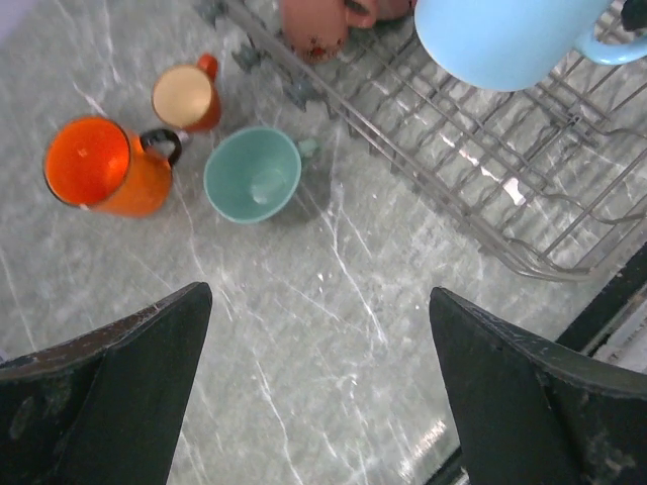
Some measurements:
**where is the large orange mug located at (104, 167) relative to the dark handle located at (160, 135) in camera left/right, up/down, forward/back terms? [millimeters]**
84 mm to the left, 19 mm down and 55 mm forward

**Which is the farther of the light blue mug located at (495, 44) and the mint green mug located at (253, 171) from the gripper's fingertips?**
The mint green mug

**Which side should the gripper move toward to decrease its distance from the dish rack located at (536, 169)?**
Right

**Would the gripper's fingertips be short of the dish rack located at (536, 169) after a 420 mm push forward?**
Nope

